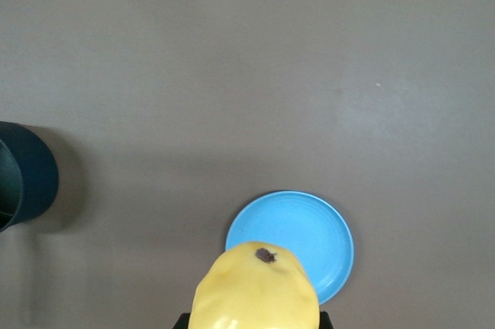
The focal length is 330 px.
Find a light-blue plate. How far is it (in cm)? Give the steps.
Location: (296, 221)
Edge pixels: (244, 208), (351, 268)
Apparent size = √((351 - 244)² + (268 - 208)²) = 123 px
True size ≈ 19.1 cm
Distance from the camera = focal length · true size / apparent size = 330 · 19.1 / 123 = 51.2 cm
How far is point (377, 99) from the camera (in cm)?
48.2
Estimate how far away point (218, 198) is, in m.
0.527
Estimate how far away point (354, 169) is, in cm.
50.5
